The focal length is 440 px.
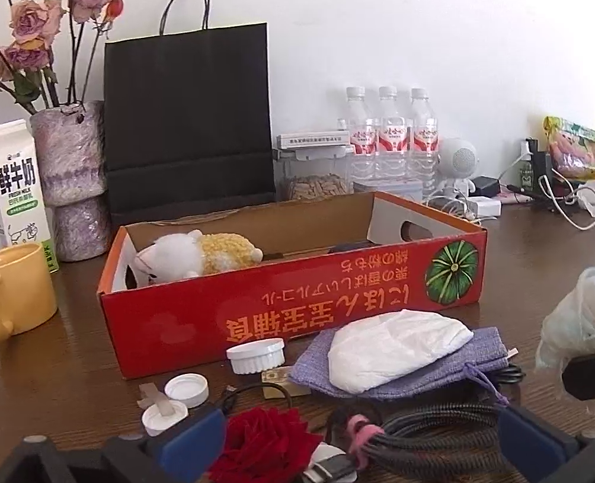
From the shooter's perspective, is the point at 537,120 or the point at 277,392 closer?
the point at 277,392

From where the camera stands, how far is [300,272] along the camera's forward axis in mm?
326

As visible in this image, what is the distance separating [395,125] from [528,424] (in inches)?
28.26

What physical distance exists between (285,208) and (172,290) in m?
0.269

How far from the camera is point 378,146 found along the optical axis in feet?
2.500

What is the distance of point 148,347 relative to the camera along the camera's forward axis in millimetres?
306

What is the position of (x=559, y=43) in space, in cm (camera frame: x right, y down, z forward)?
(58.2, -49.0, 83.2)

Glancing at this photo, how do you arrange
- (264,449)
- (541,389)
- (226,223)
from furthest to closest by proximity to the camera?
(226,223) → (541,389) → (264,449)

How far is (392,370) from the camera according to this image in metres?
0.263

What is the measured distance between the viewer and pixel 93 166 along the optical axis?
61.9 cm

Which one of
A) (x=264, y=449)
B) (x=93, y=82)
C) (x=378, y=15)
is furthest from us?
(x=378, y=15)

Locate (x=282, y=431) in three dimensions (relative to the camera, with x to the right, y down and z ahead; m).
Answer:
(-0.009, 0.091, 0.200)

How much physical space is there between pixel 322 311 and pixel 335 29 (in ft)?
1.962

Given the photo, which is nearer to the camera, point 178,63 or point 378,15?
point 178,63

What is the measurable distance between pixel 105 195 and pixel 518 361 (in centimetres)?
61.8

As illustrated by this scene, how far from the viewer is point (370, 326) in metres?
0.318

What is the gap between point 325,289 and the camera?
0.337 meters

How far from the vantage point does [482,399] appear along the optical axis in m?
0.239

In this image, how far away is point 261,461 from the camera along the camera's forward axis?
18.5cm

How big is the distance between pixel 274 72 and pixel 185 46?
183mm

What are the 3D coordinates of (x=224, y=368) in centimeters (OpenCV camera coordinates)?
(-5.5, 9.3, 31.6)

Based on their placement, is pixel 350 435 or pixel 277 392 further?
pixel 277 392

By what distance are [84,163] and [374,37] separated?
0.544 metres
